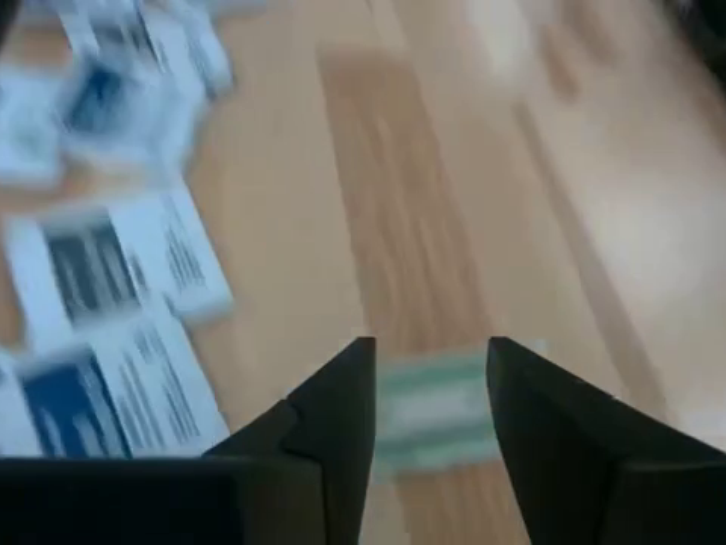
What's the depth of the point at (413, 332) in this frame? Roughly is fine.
approximately 6 inches
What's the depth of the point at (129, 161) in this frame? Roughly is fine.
approximately 7 inches
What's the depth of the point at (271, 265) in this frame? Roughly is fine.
approximately 7 inches
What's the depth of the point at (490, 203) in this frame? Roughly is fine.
approximately 8 inches
